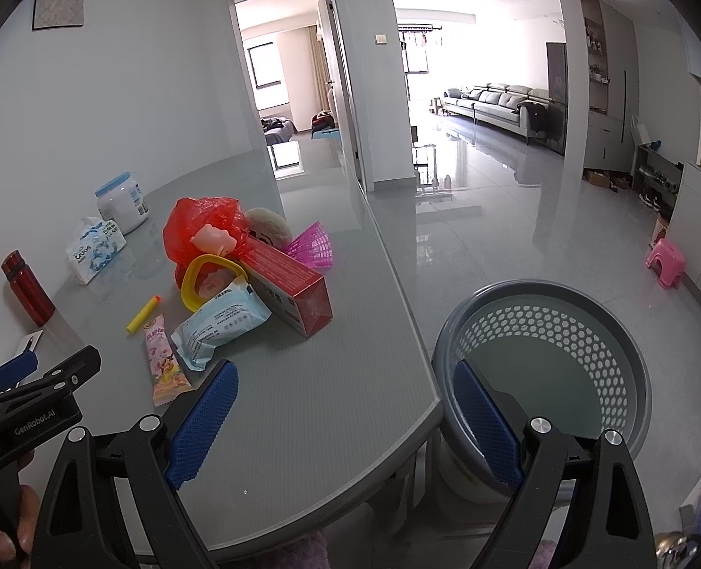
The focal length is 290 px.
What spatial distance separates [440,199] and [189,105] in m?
1.934

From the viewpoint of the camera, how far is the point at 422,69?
5.053m

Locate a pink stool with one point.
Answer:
(668, 262)

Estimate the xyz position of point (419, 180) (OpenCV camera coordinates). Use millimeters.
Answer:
(640, -955, 2505)

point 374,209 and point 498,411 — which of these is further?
point 374,209

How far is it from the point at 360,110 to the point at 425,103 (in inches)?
186.89

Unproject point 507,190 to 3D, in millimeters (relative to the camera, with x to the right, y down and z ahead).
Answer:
(1381, -835, 2198)

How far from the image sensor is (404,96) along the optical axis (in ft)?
6.339

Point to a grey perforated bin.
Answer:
[547, 371]

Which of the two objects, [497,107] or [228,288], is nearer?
[228,288]

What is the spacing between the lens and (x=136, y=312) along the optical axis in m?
0.348

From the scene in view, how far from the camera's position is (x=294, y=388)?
0.765ft

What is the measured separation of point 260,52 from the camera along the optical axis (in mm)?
4343

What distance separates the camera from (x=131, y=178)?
0.619 m

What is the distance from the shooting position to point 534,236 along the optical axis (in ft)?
5.352

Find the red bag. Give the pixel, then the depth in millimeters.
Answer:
[194,225], 282 millimeters

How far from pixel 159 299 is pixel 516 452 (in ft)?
1.416

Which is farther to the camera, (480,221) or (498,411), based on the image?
(480,221)

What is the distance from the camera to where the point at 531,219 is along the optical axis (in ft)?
5.894

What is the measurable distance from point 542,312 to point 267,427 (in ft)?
1.159
